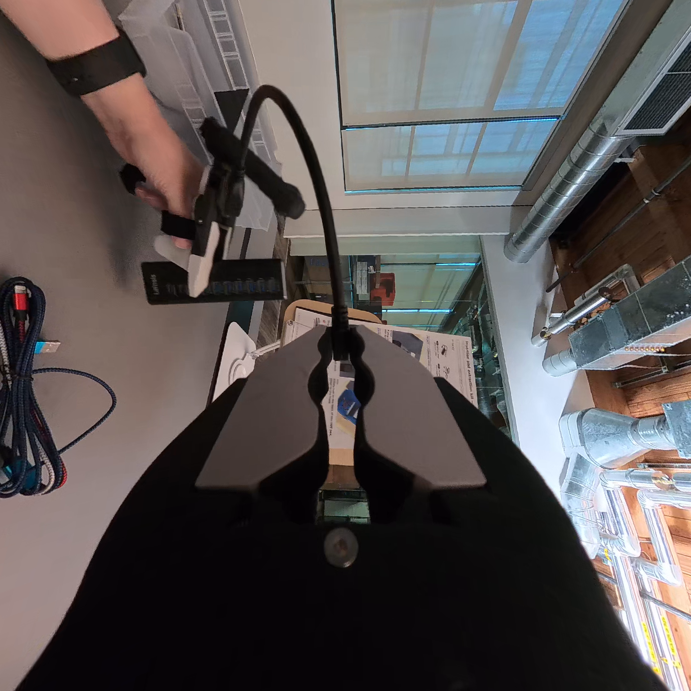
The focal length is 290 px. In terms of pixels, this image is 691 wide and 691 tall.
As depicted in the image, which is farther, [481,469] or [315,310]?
[315,310]

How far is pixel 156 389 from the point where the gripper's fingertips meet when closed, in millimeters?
390

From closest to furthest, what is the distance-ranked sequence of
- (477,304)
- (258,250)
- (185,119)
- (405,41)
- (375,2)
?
(185,119)
(258,250)
(375,2)
(405,41)
(477,304)

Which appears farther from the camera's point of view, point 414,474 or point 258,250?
point 258,250

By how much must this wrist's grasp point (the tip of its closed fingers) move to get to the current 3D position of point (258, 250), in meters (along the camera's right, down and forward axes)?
(-0.235, -0.252, 0.646)

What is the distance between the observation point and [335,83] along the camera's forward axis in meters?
2.441

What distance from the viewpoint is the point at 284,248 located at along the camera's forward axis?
359.9 cm

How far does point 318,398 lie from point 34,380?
12.55 inches

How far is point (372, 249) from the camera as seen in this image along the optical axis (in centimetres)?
380.2

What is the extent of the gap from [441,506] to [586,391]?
11.742 feet

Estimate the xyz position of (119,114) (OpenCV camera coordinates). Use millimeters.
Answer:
(-203, -208, 261)

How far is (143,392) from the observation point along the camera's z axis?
39.4 centimetres

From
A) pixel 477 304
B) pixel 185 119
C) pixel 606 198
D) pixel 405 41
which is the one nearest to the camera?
pixel 185 119

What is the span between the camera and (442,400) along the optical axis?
0.282ft

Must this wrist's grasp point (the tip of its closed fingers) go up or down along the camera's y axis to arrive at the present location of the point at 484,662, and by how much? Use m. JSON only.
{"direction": "down", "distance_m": 0.049}

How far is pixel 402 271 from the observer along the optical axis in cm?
488.3

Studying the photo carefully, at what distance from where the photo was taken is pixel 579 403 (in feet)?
8.993

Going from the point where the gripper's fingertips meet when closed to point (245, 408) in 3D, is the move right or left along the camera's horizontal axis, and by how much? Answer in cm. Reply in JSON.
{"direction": "left", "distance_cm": 2.8}

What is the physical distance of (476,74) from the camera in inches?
95.26

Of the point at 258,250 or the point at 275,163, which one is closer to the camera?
the point at 275,163

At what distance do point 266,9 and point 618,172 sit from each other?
328.4 centimetres

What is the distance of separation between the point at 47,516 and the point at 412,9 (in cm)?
323.9

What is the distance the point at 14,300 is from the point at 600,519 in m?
3.370

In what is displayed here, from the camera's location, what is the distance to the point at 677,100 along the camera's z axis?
1737 mm

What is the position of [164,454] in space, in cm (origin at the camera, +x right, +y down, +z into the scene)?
(-4.4, 2.7, 7.1)

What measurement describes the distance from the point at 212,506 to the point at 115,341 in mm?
382

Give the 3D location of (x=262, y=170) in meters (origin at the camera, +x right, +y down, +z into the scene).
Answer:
(-0.090, -0.189, 0.313)
